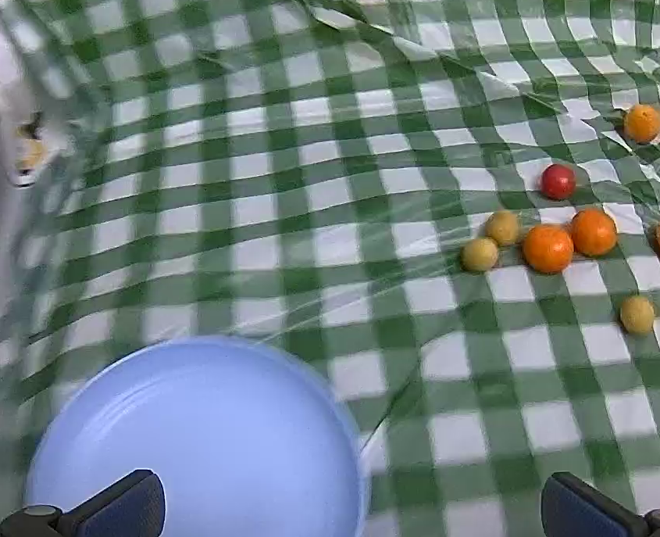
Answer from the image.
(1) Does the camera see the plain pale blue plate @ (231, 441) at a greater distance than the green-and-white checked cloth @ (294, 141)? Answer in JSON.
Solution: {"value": false}
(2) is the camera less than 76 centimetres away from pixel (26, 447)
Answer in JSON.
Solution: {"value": true}
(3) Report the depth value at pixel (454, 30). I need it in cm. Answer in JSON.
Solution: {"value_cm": 56.1}
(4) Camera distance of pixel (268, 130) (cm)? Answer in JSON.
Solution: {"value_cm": 52.6}
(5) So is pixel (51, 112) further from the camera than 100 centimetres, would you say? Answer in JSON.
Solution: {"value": false}
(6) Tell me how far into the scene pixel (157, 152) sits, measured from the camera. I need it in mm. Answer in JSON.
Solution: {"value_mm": 518}
